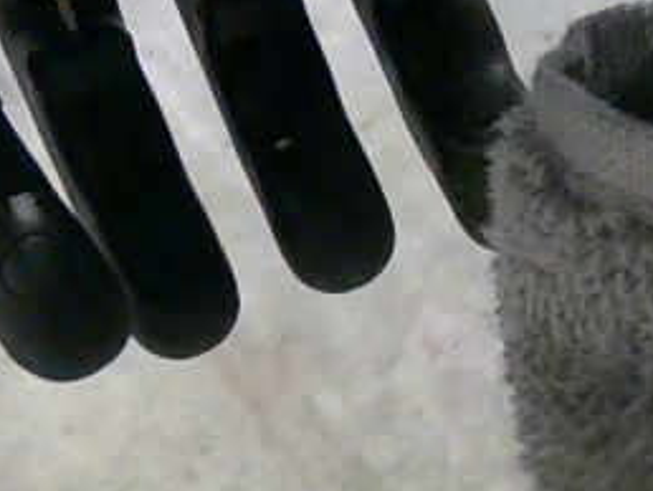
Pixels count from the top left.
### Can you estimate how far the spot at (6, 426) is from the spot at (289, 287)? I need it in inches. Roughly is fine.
10 inches

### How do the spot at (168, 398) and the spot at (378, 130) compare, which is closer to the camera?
the spot at (168, 398)

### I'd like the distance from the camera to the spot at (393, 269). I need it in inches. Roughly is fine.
33 inches

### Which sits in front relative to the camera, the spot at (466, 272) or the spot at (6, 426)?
the spot at (6, 426)

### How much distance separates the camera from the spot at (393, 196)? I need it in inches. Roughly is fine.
34 inches

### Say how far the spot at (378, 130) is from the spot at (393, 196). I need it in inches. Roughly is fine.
3 inches

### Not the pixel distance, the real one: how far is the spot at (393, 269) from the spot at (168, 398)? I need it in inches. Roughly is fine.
9 inches

